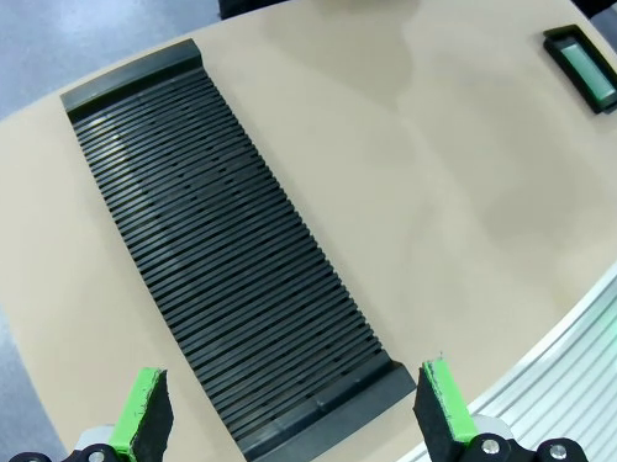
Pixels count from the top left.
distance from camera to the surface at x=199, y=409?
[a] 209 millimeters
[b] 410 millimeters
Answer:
b
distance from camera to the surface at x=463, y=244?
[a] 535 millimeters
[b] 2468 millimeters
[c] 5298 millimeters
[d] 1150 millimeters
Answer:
a
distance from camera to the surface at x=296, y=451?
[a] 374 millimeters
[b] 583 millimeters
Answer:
a
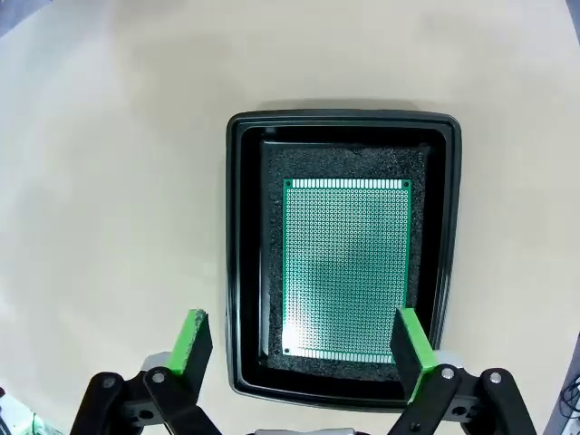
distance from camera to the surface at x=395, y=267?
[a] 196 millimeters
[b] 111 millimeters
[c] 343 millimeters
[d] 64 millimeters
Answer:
a
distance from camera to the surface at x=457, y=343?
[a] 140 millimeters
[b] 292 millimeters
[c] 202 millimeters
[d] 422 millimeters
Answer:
c
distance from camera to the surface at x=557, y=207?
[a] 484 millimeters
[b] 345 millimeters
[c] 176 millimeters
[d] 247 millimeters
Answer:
c
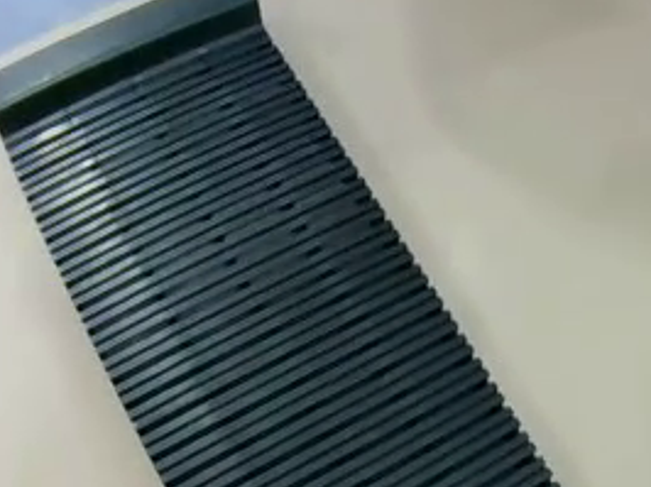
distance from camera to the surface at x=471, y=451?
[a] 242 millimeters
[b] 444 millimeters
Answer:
b
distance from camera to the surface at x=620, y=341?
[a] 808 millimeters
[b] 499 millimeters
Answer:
b
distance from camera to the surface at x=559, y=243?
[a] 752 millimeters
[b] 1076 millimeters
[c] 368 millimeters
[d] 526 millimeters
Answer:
d
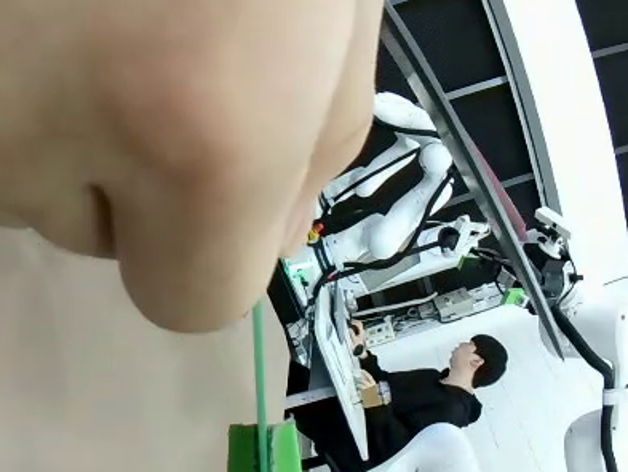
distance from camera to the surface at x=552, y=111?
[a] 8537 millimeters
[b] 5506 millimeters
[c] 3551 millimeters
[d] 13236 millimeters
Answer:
c
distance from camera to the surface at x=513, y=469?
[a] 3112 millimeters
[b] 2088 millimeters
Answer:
a
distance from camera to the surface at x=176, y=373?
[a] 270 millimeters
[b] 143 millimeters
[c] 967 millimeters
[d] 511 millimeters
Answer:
d
